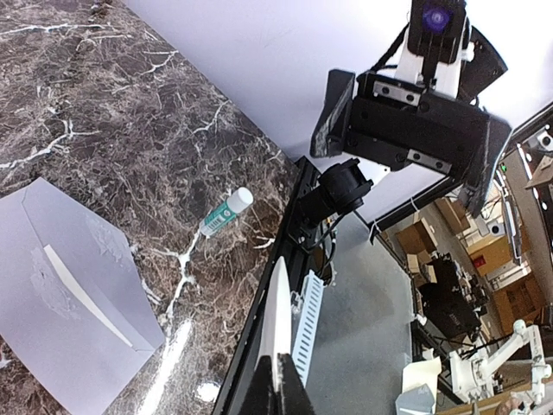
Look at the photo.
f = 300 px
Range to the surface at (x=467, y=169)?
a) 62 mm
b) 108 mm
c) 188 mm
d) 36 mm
c
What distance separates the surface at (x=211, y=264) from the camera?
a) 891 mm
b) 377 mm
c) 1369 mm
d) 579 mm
b
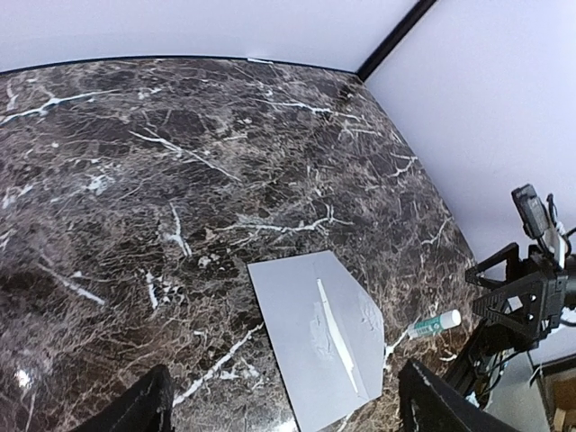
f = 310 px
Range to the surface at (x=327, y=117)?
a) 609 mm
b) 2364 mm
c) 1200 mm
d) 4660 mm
a
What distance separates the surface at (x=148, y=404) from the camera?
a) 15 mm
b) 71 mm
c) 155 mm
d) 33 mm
b
